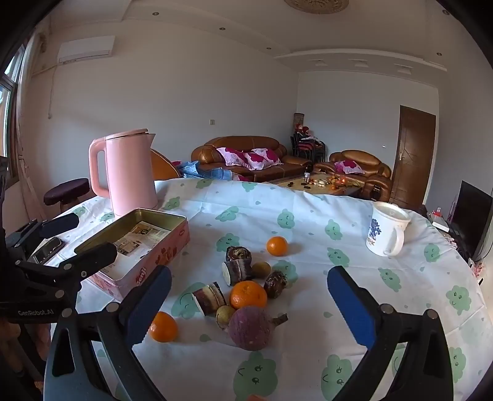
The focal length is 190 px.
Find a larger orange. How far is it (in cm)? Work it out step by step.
Pixel: (247, 293)
Opposite edges: (229, 295), (266, 293)
Span in pixels = sqrt((266 - 229)^2 + (295 - 293)^2) = 37 px
True span: about 4.5 cm
Distance from the camera = focal length * true span / span in pixels = 190 * 4.5 / 37 = 23.1 cm
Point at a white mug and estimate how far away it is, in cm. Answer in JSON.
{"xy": [389, 223], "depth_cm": 30.1}
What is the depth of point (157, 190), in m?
0.555
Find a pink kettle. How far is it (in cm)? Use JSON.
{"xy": [131, 190], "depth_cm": 41.1}
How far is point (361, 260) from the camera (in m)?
0.323
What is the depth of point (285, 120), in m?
4.072
